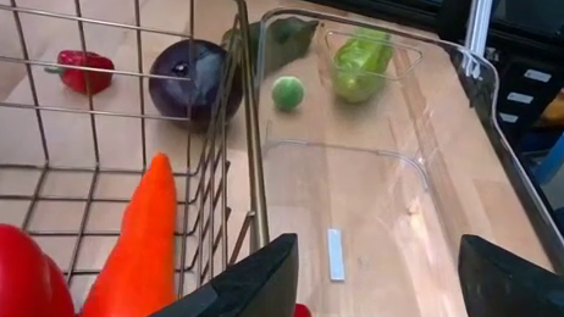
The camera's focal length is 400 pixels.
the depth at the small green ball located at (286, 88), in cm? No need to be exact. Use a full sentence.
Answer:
The small green ball located at (286, 88) sits 35cm from the camera.
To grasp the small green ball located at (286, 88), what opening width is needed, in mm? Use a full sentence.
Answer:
The small green ball located at (286, 88) is roughly 27mm across.
